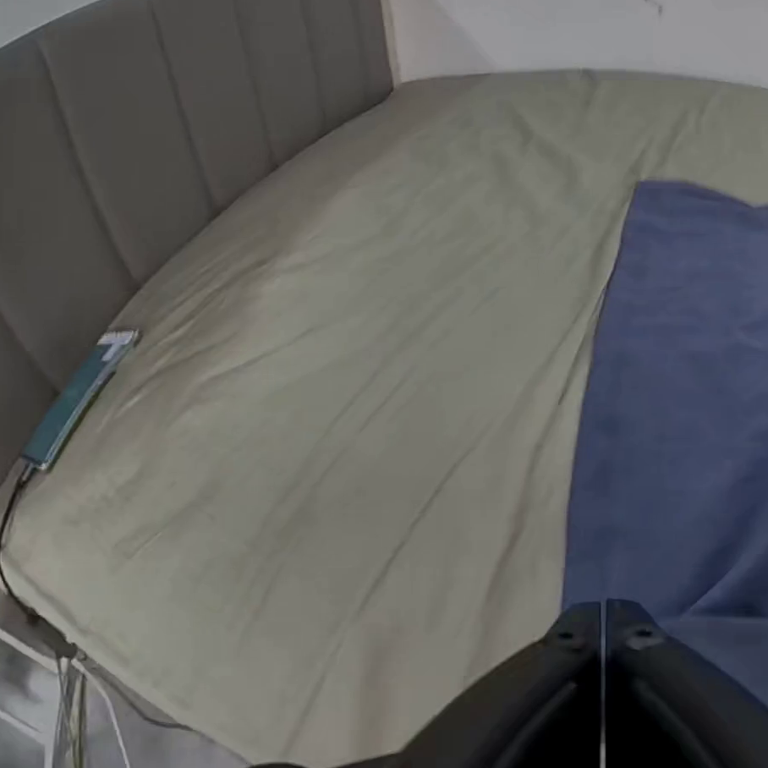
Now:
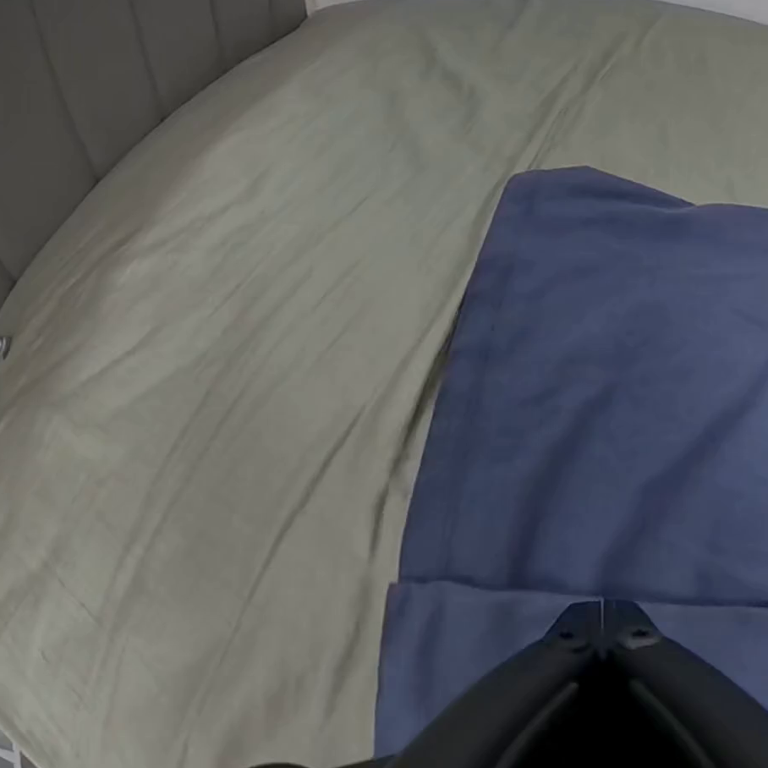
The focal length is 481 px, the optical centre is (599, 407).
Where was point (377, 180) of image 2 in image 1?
[503, 229]
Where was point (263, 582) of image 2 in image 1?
[431, 515]
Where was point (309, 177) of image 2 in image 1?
[441, 223]
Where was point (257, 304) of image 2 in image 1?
[412, 314]
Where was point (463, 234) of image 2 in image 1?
[583, 272]
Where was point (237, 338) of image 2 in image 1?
[396, 339]
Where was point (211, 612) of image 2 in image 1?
[375, 541]
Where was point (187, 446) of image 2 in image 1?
[354, 415]
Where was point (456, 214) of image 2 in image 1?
[575, 257]
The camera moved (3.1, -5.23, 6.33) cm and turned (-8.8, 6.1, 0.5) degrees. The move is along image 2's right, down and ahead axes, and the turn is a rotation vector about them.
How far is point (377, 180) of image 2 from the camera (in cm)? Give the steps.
Match in image 1: (503, 229)
Lens distortion: too large to triangulate
Depth by eye: about 29.4 cm
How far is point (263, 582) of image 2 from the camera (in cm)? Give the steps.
Match in image 1: (431, 515)
Lens distortion: too large to triangulate
Depth by eye: about 15.9 cm
